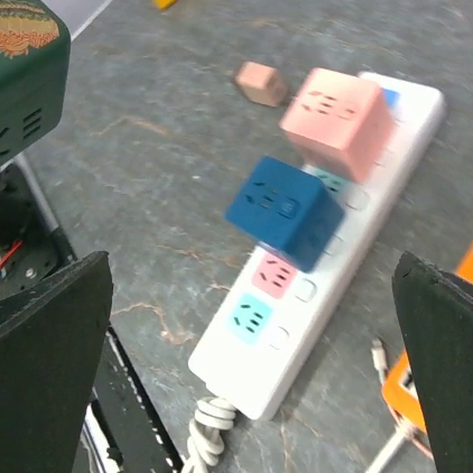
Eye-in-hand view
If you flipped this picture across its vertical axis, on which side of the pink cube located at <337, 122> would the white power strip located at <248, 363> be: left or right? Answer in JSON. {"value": "right"}
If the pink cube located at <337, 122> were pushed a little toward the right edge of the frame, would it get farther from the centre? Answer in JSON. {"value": "yes"}
